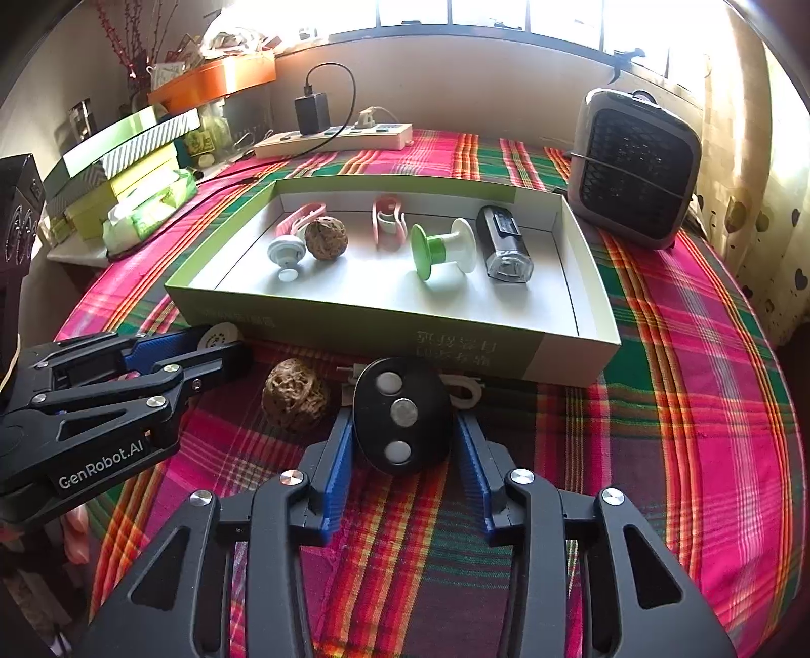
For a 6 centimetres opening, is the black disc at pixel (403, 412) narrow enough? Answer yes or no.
yes
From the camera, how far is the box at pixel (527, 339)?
approximately 116 millimetres
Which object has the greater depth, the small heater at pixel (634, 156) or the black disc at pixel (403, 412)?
the small heater
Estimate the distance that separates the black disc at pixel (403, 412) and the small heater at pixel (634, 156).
approximately 260 millimetres
